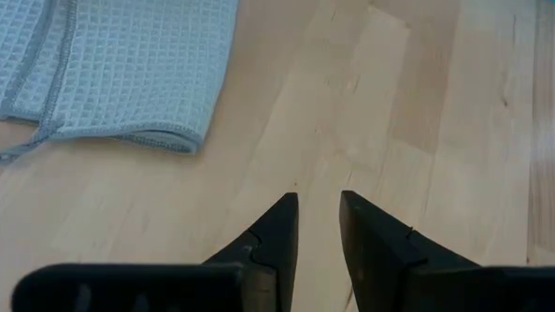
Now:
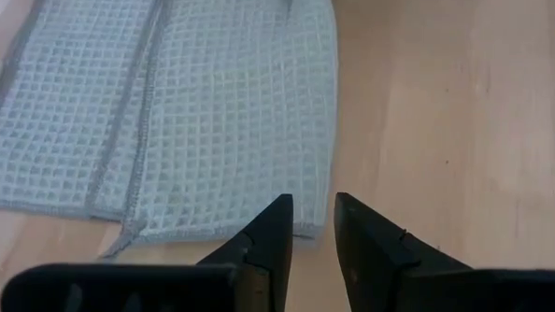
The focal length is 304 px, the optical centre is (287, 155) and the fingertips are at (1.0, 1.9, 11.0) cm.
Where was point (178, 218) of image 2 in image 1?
[92, 120]
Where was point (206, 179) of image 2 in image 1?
[116, 95]
